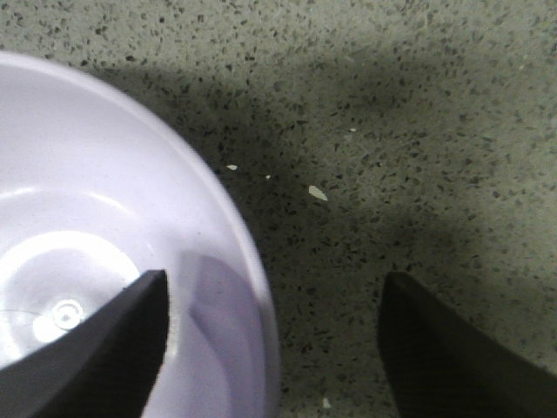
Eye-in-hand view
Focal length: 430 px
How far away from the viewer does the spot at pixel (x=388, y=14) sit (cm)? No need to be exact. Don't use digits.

sixteen centimetres

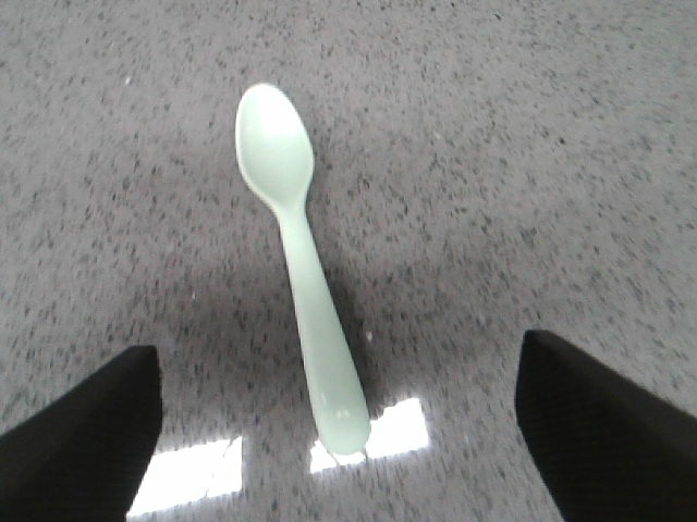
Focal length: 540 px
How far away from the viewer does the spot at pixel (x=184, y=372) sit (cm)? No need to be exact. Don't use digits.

twenty-two centimetres

